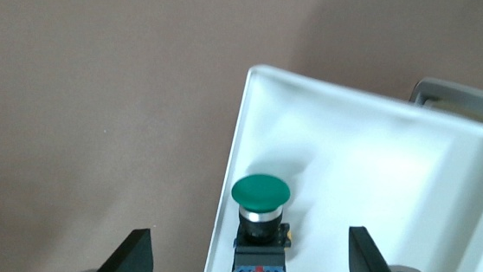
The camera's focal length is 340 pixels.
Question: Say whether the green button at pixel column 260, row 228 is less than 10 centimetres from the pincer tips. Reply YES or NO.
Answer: YES

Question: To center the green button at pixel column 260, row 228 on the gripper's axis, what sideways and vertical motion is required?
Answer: right 0.4 centimetres; down 2.3 centimetres

